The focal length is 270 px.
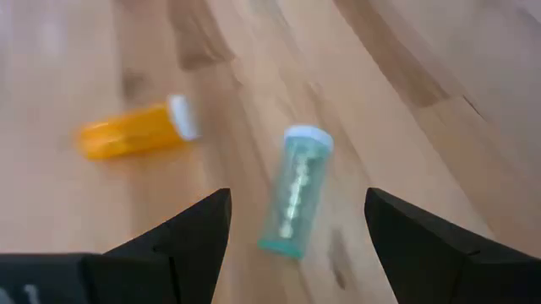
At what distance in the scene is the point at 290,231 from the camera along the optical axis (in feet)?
0.467

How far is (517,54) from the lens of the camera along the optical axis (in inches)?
7.43

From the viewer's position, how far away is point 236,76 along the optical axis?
0.625 ft

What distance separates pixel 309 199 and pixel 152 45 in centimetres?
16.8

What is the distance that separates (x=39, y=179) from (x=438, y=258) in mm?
206

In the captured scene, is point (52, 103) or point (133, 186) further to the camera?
point (52, 103)

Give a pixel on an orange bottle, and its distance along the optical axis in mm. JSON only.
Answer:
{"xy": [134, 131], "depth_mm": 154}

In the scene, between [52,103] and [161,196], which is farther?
[52,103]

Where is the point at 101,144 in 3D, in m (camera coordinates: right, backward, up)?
(-0.098, -0.153, 0.004)

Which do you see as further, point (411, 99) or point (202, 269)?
point (411, 99)

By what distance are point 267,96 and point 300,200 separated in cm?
7.3

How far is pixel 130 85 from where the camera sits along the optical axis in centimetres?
19.1

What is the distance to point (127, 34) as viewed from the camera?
21.6cm

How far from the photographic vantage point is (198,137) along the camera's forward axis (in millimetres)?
170

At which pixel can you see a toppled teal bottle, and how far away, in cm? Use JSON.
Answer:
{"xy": [294, 192], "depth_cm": 15.2}

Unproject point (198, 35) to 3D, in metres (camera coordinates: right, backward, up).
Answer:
(-0.059, -0.210, 0.090)

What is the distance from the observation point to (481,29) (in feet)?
0.658

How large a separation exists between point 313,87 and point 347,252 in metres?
0.105

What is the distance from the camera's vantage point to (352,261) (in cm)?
13.5
